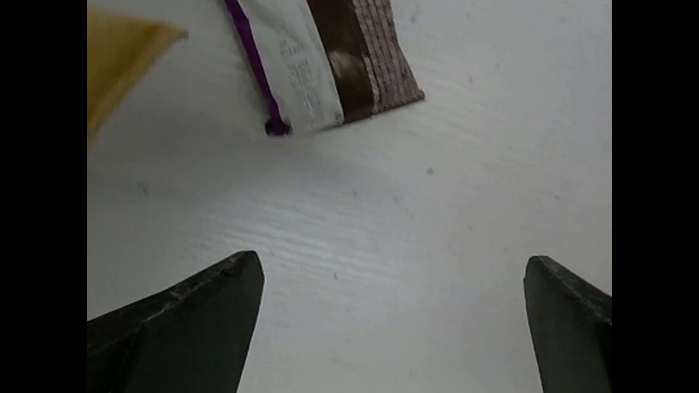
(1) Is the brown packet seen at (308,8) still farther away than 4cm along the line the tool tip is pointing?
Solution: Yes.
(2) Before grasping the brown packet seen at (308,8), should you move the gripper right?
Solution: No.
